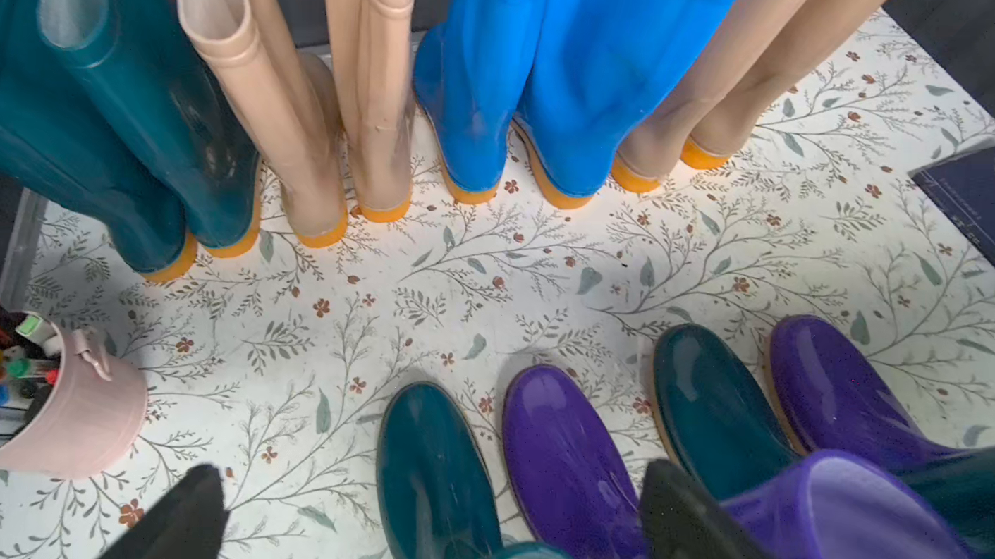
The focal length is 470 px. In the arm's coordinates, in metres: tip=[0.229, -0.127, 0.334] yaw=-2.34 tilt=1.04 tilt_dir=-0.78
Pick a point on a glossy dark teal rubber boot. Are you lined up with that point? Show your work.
Glossy dark teal rubber boot: at (426, 512)
Where the gripper would land if lowered straight down: (422, 521)
Offset right in the image ≈ 0.003 m
Offset up in the image ≈ 0.006 m
Image right, in the arm's axes = (cos(yaw), sin(yaw)) = (cos(-2.34), sin(-2.34)) = (-0.696, -0.718)
Image up, in the arm's axes = (-sin(yaw), cos(yaw)) = (0.718, -0.696)
Move = offset right * image right + offset up * image up = 0.003 * (-0.696, -0.718) + 0.006 * (0.718, -0.696) = (0.002, -0.006) m
Target = tip + move = (0.229, -0.127) + (0.002, -0.006) = (0.231, -0.133) m
Length of the move = sqrt(0.002^2 + (-0.006)^2) = 0.006 m
Lined up (within 0.02 m)? 0.006 < 0.02, so yes
